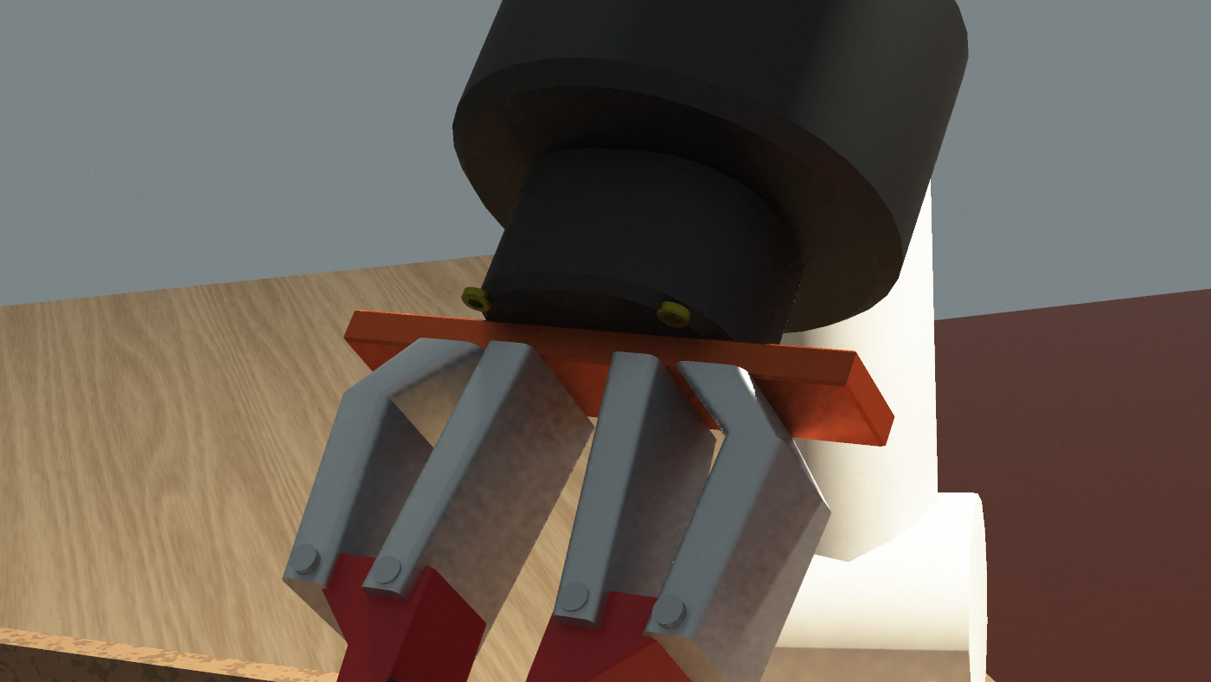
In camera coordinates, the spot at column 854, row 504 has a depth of 30.5 inches.
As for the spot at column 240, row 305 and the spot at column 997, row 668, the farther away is the spot at column 997, row 668.
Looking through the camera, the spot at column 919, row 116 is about 15.7 inches away.
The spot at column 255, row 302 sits 77.2 inches from the camera.
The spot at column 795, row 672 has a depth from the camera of 30.8 inches.
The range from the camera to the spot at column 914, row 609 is 30.3 inches.
